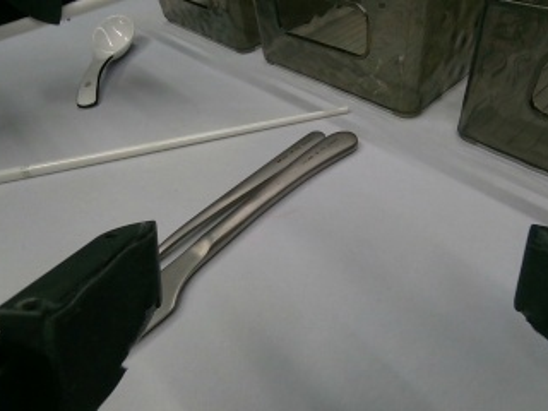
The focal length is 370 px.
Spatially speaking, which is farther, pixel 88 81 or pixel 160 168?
pixel 88 81

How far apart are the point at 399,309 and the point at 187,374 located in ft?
0.285

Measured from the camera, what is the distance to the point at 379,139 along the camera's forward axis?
0.715 ft

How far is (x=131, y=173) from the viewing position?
241 millimetres

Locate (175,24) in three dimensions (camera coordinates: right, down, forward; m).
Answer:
(-0.104, -0.193, 0.404)

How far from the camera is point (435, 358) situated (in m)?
0.130

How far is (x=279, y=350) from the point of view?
0.475 ft

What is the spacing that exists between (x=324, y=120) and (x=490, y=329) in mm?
155

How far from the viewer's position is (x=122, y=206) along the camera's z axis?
0.221 m

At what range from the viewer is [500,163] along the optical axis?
18.7cm

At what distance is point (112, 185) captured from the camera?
0.236m

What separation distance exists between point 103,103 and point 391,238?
25.9 centimetres

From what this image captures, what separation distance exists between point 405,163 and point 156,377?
157 millimetres

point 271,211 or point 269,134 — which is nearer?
point 271,211

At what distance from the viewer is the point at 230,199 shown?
205 mm

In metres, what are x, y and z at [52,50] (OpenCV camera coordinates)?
(-0.237, -0.166, 0.413)

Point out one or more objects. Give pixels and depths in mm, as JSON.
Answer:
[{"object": "loose chopstick", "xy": [168, 144], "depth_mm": 250}, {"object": "small white spoon", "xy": [103, 52], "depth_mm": 369}]

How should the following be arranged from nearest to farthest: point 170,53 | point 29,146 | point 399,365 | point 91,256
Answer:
point 91,256, point 399,365, point 29,146, point 170,53
